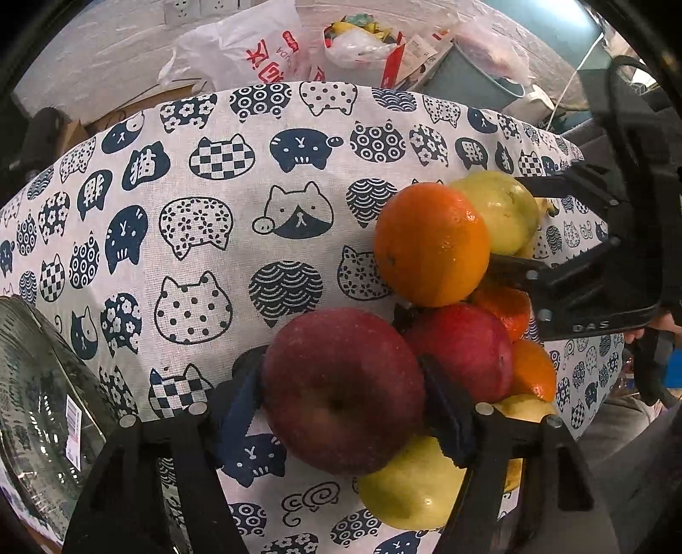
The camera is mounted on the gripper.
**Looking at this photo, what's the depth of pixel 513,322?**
14.8 cm

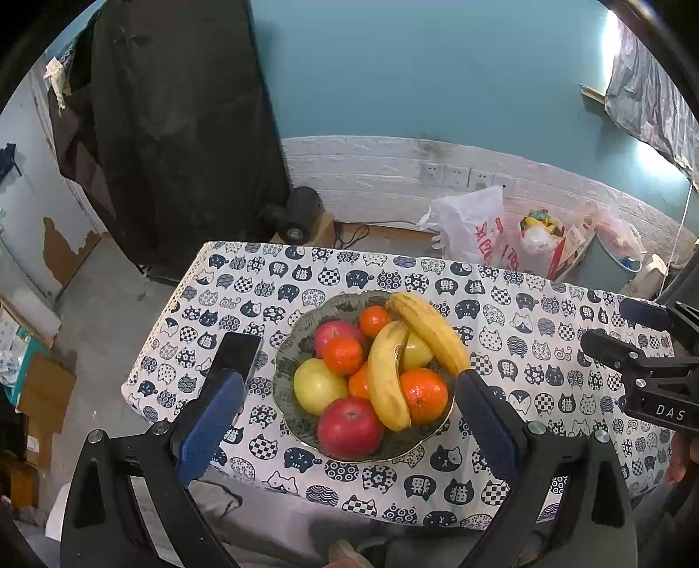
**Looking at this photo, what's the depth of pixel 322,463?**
28.4 cm

